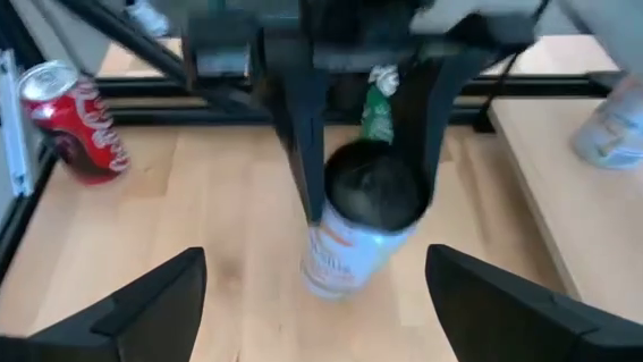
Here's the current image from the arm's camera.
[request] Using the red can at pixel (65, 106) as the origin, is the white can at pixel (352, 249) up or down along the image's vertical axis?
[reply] Down.
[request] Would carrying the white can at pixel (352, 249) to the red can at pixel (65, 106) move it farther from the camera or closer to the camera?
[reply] Farther.
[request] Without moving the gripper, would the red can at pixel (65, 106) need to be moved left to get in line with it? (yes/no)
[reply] No.
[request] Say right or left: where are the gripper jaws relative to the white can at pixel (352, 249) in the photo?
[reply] Left.
